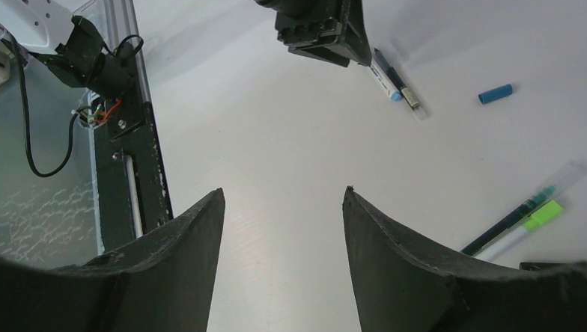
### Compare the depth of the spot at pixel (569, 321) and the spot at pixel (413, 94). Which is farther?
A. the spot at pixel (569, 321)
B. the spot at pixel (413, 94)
B

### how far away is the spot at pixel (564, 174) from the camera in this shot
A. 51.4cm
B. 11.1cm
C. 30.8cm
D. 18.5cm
C

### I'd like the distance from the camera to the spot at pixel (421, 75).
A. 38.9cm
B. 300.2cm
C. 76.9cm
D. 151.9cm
A

